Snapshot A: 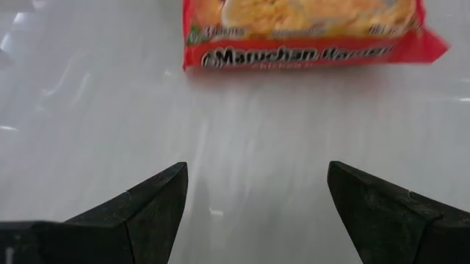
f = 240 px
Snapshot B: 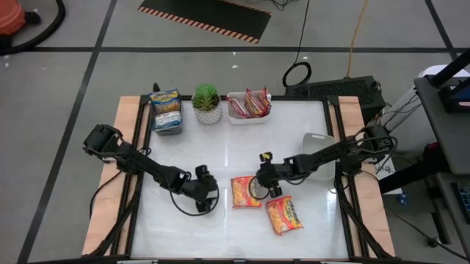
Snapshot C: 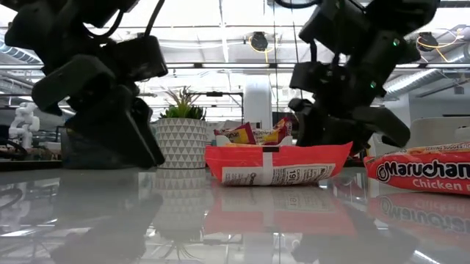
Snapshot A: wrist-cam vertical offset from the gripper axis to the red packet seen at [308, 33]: 6 centimeters up
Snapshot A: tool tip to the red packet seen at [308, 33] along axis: 3 centimeters
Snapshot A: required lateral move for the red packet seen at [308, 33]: Right
